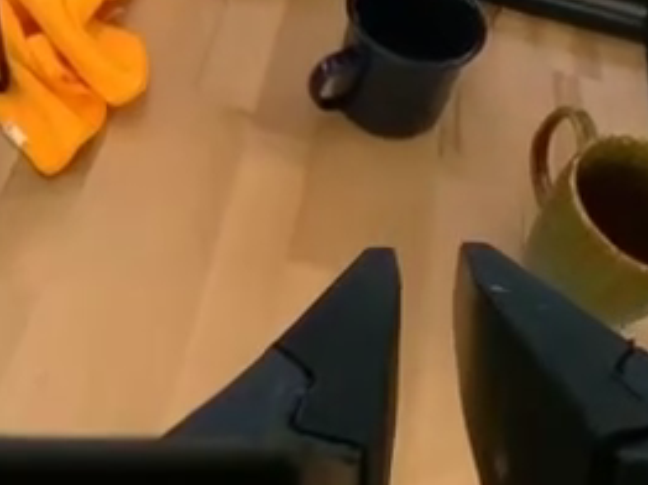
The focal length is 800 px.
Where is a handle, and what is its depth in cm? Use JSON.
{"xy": [335, 75], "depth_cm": 56.9}
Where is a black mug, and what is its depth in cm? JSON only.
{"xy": [419, 25], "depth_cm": 61.0}
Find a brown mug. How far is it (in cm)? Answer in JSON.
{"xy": [604, 256], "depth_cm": 44.8}
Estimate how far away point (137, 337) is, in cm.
47.1
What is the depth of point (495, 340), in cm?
8.6
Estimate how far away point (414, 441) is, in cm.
47.0
